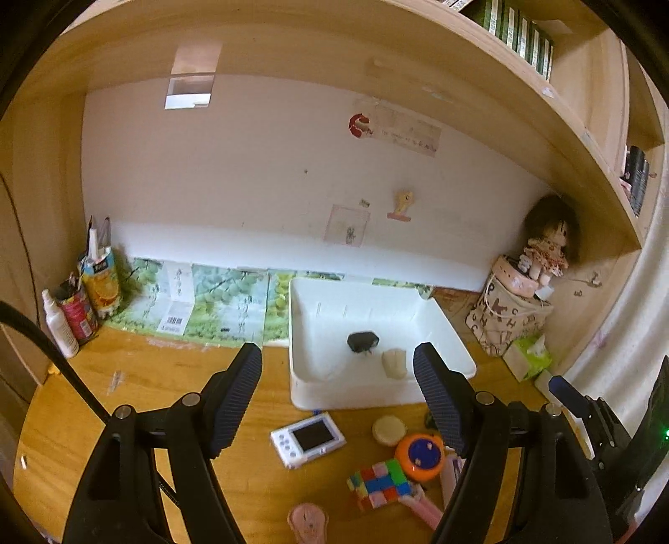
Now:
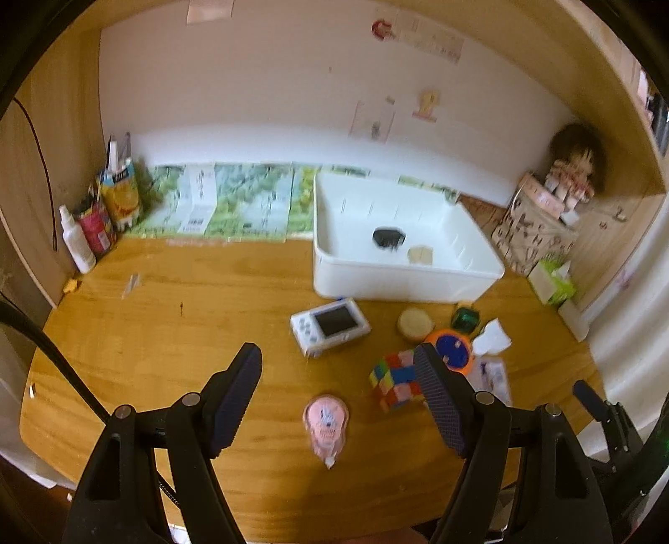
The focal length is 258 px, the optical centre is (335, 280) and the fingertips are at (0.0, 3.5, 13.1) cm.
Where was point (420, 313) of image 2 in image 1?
[394, 419]
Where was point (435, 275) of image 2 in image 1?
[408, 379]
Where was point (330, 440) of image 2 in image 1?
[313, 538]
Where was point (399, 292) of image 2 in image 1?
[374, 399]
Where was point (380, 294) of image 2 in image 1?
[355, 403]
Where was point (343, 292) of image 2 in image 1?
[319, 404]
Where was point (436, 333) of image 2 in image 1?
[408, 439]
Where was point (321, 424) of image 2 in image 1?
[304, 525]
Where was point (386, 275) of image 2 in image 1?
[360, 384]
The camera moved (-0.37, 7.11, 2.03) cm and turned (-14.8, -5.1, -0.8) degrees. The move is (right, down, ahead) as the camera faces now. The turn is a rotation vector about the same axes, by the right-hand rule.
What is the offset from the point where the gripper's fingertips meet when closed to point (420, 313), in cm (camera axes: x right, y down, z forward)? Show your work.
Match in image 1: (394, 419)
Lens distortion: too large to triangulate
Estimated depth ≈ 35.6 cm
Right of the camera ≈ 12.4 cm
Down from the camera ≈ 4.8 cm
Offset = (right, down, depth) - fingertips = (12.4, 4.8, 35.6) - (0.0, 3.5, 13.1) = (12.4, 1.3, 22.5) cm
If I closed now, would that point be between the fingertips? no
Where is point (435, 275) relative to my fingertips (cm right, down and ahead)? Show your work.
Match in image 1: (408, 379)
Lens distortion: too large to triangulate
Estimated depth ≈ 33.5 cm
Right of the camera ≈ 13.8 cm
Down from the camera ≈ -0.7 cm
Offset = (right, down, depth) - fingertips = (13.8, -0.7, 33.5) - (0.0, 3.5, 13.1) = (13.8, -4.2, 20.4) cm
If I closed now, would that point be between the fingertips? no
